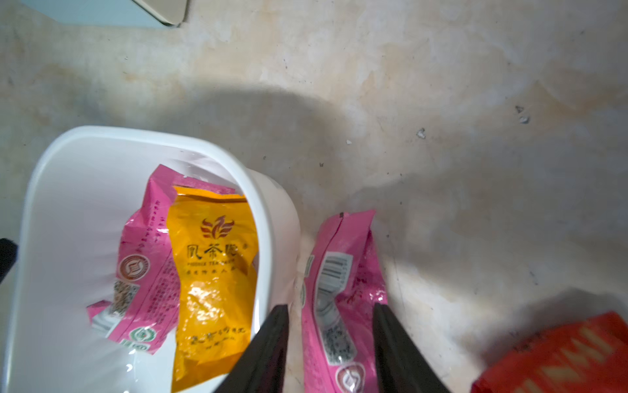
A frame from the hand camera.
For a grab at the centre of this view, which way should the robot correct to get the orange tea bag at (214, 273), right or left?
Left

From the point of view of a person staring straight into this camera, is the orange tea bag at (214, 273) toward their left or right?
Right

